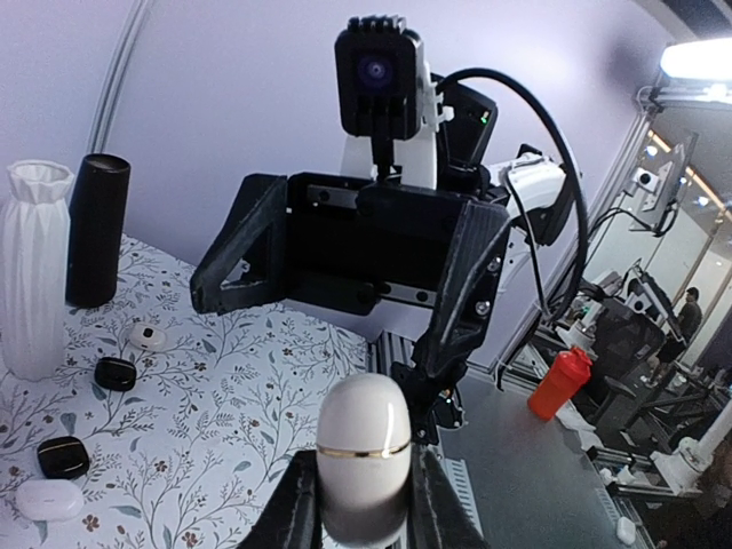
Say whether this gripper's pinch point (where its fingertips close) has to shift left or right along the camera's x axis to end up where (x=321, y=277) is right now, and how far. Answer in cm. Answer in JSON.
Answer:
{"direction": "left", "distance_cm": 2.1}

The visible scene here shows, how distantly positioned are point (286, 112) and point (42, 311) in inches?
20.85

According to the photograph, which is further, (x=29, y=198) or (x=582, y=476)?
(x=582, y=476)

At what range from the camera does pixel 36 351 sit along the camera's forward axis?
316 millimetres

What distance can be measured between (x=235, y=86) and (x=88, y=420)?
1.987 ft

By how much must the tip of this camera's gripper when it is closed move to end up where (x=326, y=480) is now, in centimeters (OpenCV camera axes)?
(-0.8, -0.6, -1.8)

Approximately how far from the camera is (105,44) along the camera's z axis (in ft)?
1.81

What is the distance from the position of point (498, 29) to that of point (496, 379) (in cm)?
75.0

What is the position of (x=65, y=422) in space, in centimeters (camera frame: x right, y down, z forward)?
(-32.0, 16.5, 31.5)

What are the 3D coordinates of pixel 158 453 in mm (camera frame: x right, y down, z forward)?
(-221, 199, 352)

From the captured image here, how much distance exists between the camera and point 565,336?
1324 millimetres

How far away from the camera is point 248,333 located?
2.056 ft

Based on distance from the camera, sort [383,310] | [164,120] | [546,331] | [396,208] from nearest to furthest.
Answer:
[396,208], [164,120], [383,310], [546,331]

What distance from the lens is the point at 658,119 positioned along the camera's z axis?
607mm

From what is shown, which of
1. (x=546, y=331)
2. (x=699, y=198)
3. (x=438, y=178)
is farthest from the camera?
(x=699, y=198)

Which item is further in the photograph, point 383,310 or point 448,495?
point 383,310

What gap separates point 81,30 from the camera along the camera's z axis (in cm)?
46.6

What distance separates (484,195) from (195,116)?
61.3 centimetres

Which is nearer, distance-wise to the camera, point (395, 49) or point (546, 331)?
point (395, 49)

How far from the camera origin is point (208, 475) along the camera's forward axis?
0.36 m

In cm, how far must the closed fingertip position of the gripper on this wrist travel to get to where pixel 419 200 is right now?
11.9

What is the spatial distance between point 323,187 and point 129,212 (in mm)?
735

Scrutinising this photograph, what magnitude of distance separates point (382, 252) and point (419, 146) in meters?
0.06

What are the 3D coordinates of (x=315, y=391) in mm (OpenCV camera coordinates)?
(-72, 186, 571)

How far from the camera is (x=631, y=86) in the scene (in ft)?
2.06

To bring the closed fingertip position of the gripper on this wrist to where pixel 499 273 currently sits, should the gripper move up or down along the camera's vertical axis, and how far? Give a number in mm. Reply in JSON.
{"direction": "up", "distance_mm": 50}

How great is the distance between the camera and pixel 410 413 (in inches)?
23.75
